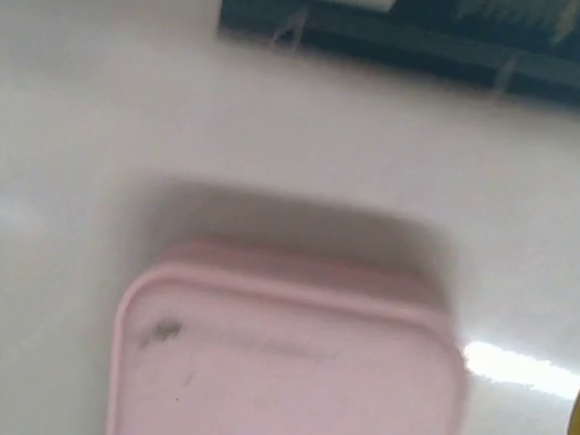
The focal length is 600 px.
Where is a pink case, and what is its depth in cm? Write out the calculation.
Location: (290, 388)
Edge pixels: (112, 396), (459, 420)
Span in pixels = √((459 − 112)² + (420 − 396)²) = 348 px
Real span ≈ 8.8 cm
Depth = focal length × real span ÷ span in pixels = 600 × 8.8 ÷ 348 = 15.2 cm
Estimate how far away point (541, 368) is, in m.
0.16
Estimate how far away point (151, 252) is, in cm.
17.3
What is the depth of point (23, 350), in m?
0.19
